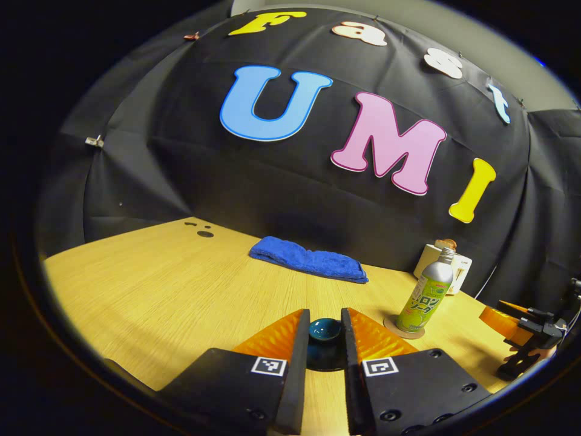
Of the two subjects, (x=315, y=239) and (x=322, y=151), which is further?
(x=315, y=239)

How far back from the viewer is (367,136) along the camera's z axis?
560 mm

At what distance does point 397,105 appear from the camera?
516 mm

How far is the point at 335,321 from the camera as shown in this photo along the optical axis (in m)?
0.119

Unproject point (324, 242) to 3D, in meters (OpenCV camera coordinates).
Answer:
(0.118, 0.100, 0.691)

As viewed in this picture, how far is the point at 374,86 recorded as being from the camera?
1.649ft

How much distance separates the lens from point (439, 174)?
0.565 metres

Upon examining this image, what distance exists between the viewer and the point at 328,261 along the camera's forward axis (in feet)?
1.971

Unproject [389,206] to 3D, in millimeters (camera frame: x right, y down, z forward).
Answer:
(343, -49, 625)

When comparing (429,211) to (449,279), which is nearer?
(449,279)

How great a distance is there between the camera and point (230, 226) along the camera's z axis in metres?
0.726

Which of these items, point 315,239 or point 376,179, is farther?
point 315,239

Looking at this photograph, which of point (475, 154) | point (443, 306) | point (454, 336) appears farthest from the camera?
point (475, 154)

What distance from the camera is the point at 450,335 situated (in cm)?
22.5

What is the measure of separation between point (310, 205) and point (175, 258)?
1.498ft

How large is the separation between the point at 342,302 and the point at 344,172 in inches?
17.56

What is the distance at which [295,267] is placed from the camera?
52.0 cm

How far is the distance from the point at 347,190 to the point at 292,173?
0.194 metres

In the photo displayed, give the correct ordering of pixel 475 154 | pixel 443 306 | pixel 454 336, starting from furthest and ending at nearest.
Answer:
pixel 475 154, pixel 443 306, pixel 454 336

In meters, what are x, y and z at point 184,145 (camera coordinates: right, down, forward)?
(-0.394, -0.286, 0.581)

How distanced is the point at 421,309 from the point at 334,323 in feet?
0.812

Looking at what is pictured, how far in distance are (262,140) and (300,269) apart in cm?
45.6

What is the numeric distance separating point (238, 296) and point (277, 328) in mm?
243
